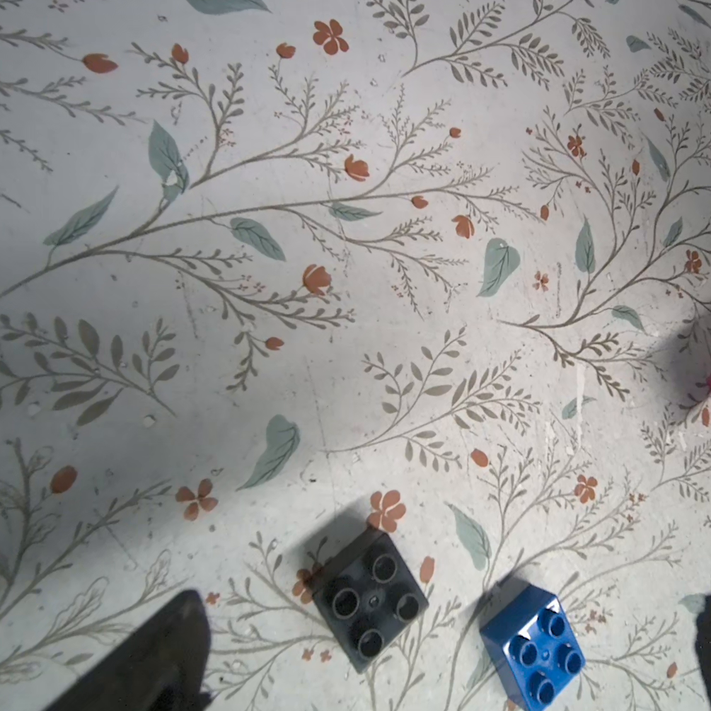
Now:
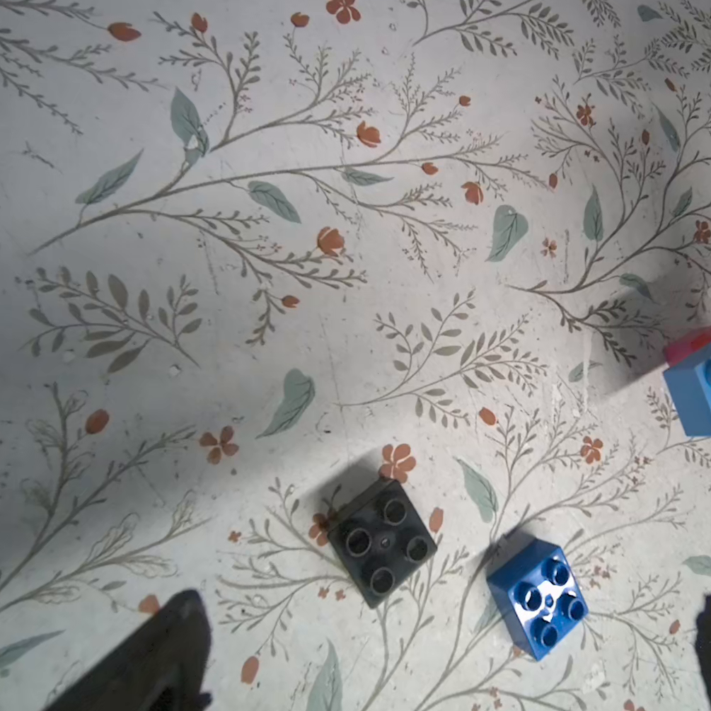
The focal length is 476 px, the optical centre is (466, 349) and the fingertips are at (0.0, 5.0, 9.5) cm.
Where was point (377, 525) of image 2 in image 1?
[365, 583]
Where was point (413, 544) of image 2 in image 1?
[403, 602]
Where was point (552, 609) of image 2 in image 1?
[548, 662]
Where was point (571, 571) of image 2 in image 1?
[567, 619]
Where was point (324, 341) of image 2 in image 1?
[309, 384]
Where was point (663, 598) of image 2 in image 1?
[660, 640]
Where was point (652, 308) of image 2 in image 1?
[644, 340]
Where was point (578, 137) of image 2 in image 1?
[569, 168]
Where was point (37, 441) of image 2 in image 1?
out of view
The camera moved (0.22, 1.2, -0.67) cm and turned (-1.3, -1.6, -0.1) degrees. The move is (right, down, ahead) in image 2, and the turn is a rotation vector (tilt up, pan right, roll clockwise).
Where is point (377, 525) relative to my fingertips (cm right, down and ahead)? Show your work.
In image 1: (365, 583)
Lens distortion: small
Corrected for the turn = (365, 583) rotated by (1.3, 1.6, 0.1) degrees = (379, 568)
Parallax in y = 568 − 525 = 43 px
Pixels from centre = 568 − 349 = 219 px
Depth = (focal length × move down − pixels from centre × move ahead) / parallax = (476 × 1.2 − 219 × (-0.67)) / 43 = (571.2 − (-146.73)) / 43 = 717.93 / 43 = 16.7 cm
Right of the camera ≈ -3.1 cm
Down from the camera ≈ 5.8 cm
From the fingertips = (right, down, depth) − fingertips = (-3.1, 5.8, 16.7) − (0.0, 5.0, 9.5) = (-3.1, 0.8, 7.2) cm
Between the fingers? no
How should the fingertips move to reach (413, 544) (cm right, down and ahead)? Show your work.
In image 1: (403, 602)
Lens distortion: small
Corrected for the turn = (403, 602) rotated by (1.3, 1.6, 0.1) degrees = (417, 587)
Parallax in y = 587 − 544 = 43 px
Pixels from centre = 587 − 349 = 238 px
Depth = (focal length × move down − pixels from centre × move ahead) / parallax = (476 × 1.2 − 238 × (-0.67)) / 43 = (571.2 − (-159.46)) / 43 = 730.66 / 43 = 17.0 cm
Right of the camera ≈ -1.9 cm
Down from the camera ≈ 6.5 cm
From the fingertips = (right, down, depth) − fingertips = (-1.9, 6.5, 17.0) − (0.0, 5.0, 9.5) = (-1.9, 1.5, 7.5) cm
Between the fingers? no
